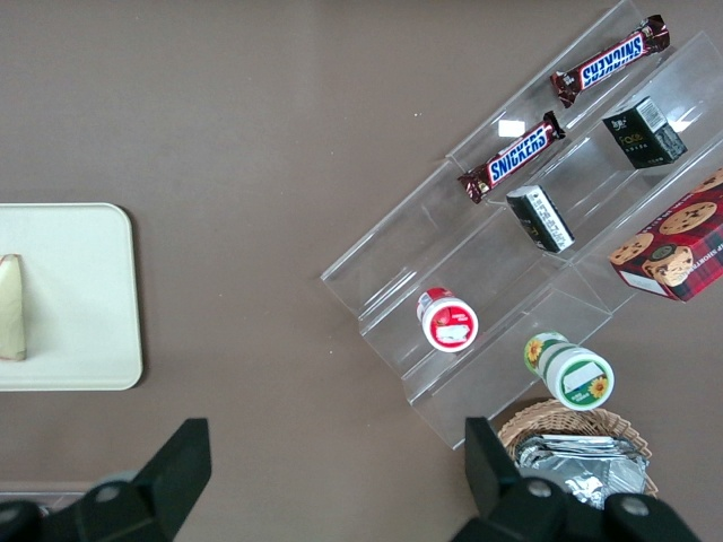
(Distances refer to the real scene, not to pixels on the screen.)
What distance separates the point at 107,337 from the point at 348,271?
1.123ft

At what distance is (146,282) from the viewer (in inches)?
23.88

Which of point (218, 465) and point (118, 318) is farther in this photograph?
point (218, 465)

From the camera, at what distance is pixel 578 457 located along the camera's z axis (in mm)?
574

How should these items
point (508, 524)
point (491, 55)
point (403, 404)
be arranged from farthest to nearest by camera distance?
1. point (403, 404)
2. point (491, 55)
3. point (508, 524)

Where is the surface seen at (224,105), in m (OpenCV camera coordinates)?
(-0.183, -0.206, 0.572)

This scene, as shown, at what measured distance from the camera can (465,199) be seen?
587 millimetres

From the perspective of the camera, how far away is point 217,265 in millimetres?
602

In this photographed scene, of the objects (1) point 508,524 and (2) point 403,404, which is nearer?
(1) point 508,524

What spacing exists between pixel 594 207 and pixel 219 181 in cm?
48.6

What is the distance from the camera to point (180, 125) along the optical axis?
577 millimetres

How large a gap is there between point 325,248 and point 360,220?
0.060 meters

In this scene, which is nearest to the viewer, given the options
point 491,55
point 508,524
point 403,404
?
point 508,524

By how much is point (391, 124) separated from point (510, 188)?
17.1 centimetres

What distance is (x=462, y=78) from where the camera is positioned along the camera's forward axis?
1.857 feet

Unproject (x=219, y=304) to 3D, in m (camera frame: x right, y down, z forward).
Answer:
(-0.202, 0.050, 0.609)

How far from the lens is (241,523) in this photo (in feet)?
2.154

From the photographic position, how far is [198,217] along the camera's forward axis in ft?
1.948

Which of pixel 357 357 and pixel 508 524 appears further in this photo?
pixel 357 357

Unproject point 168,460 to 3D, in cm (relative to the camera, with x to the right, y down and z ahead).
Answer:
(-5.2, 5.0, 11.7)

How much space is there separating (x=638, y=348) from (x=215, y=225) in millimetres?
593

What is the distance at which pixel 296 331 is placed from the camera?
24.16 inches

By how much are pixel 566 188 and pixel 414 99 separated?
22.6cm
